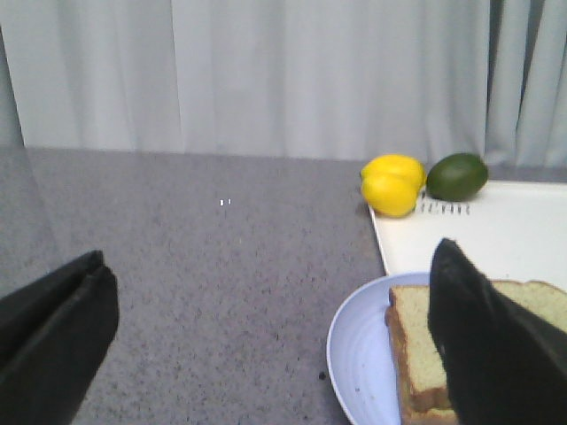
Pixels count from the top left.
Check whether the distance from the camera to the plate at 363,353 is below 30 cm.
nope
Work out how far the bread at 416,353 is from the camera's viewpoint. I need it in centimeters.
Maybe 34.2 cm.
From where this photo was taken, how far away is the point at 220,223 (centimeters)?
About 56.7 cm from the camera.
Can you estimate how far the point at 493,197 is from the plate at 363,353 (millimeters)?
About 378 mm, straight-line.
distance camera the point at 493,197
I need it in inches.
That's 25.1 in.
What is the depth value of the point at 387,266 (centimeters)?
It's about 46.8 cm away.
